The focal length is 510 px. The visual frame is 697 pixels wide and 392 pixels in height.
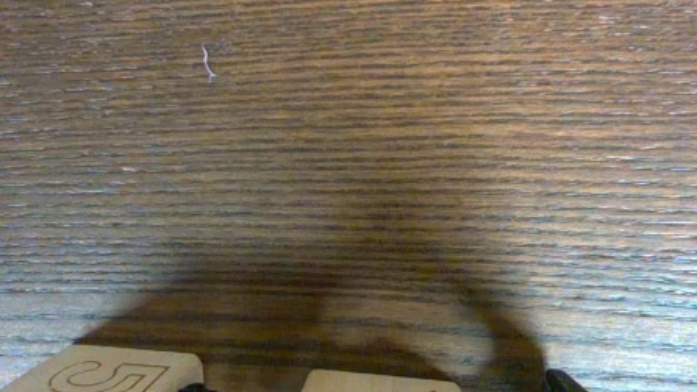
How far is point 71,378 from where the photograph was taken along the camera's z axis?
9.1cm

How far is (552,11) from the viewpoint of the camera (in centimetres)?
8.9

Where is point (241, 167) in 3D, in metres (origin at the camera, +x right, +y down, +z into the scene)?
(-0.020, -0.005, 0.098)

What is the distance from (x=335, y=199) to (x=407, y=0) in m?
0.038

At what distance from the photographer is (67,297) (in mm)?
106

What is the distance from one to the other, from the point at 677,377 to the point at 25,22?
14.2cm

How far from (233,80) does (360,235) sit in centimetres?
3.7

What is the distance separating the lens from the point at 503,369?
96 millimetres

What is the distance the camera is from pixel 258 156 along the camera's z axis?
9.8 centimetres

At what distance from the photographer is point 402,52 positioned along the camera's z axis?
92mm

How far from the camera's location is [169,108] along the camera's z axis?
99 millimetres

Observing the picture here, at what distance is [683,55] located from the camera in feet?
0.284

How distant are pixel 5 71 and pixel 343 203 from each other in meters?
0.071

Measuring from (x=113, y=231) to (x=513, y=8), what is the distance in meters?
0.087

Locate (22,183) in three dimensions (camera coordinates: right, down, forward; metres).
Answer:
(-0.066, -0.002, 0.104)

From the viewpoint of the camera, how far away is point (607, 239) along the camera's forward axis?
91mm

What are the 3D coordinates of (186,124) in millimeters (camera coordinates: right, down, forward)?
(-31, -14, 99)
